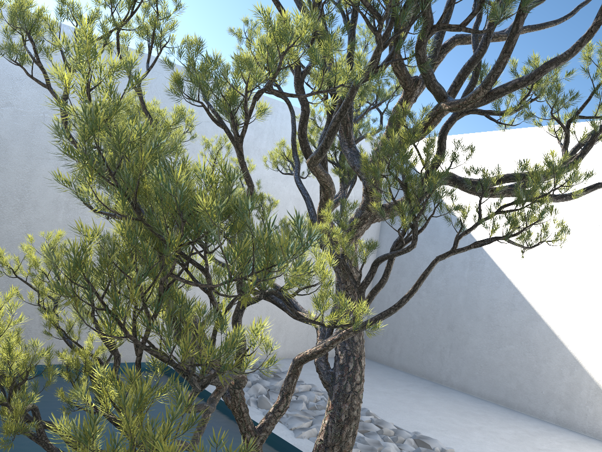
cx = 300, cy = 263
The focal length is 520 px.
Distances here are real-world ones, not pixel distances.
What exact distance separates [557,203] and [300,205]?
2.58m

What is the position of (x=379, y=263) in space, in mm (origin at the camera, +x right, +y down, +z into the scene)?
(272, -1, 1800)

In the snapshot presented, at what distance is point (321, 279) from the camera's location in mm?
1252

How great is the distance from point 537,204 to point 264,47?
973mm

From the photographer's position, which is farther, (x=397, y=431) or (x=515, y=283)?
(x=515, y=283)

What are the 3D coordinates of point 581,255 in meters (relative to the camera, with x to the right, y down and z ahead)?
(2.51, -0.08, 4.65)

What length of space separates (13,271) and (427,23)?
67.0 inches

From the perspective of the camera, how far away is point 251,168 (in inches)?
116

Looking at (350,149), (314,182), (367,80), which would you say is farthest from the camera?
(314,182)

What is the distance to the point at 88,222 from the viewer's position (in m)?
4.41

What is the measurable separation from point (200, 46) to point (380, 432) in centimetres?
310

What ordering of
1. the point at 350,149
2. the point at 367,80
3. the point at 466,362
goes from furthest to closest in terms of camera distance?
the point at 466,362
the point at 350,149
the point at 367,80

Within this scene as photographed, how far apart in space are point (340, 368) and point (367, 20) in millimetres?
1467

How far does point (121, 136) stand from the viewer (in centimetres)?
76

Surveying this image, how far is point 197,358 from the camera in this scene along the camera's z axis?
774 mm

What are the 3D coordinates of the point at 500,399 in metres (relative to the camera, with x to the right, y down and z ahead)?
(1.97, 1.34, 5.12)

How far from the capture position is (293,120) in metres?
2.63

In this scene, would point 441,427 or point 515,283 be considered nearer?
point 441,427

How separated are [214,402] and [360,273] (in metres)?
0.71

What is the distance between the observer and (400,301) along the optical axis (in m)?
1.79

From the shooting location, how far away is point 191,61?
141 cm

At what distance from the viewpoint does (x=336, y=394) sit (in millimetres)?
2289

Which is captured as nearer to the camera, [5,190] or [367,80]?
[367,80]
